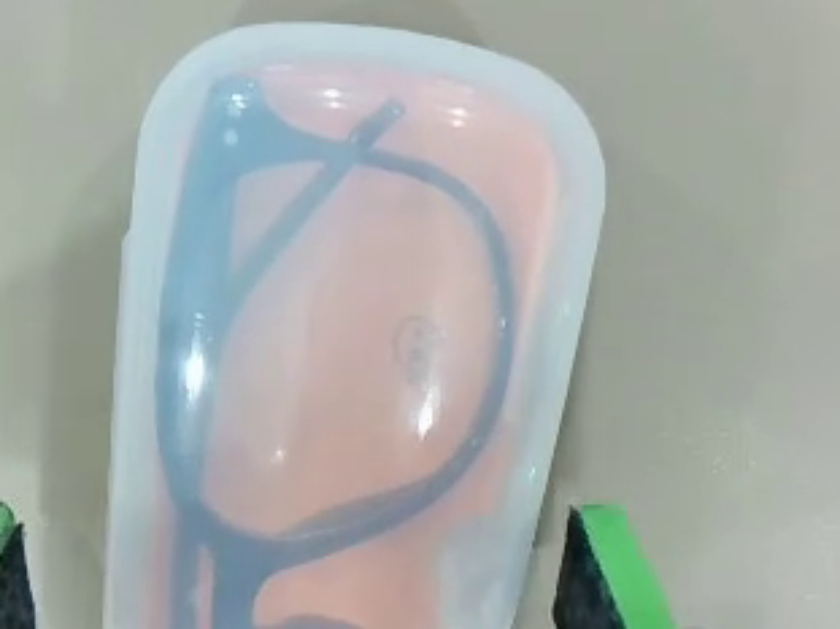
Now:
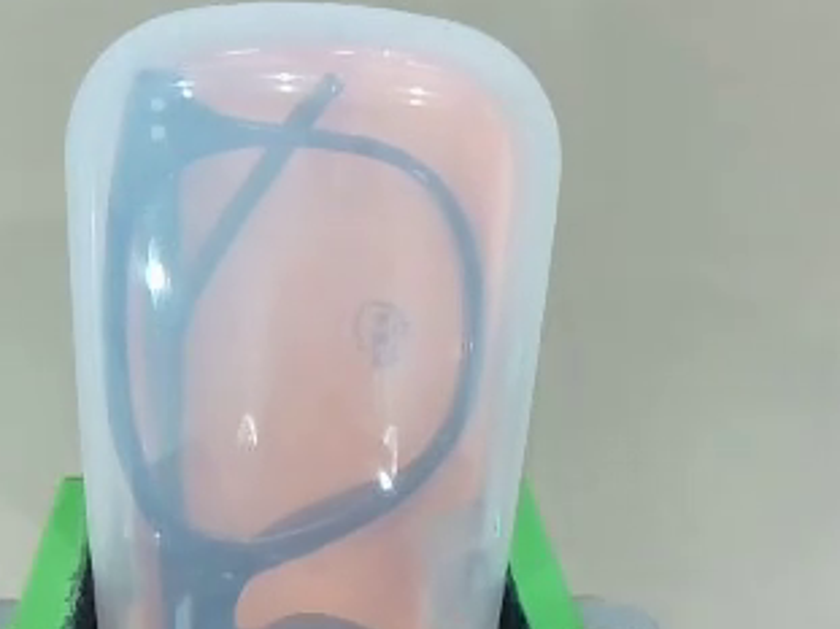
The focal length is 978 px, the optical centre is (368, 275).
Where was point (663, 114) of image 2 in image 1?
[768, 195]
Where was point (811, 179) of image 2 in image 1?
out of view
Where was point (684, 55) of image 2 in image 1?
[794, 117]
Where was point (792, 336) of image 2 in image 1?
out of view
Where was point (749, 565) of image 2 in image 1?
out of view
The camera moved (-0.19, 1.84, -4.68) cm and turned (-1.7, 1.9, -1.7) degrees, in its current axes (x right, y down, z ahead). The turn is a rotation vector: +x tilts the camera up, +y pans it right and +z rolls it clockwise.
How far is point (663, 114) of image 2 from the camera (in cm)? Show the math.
Same point in image 1: (768, 195)
Lens distortion: too large to triangulate
Depth ~ 19.8 cm
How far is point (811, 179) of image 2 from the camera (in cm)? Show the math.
Same point in image 1: out of view, so can't triangulate
Depth ~ 20.3 cm
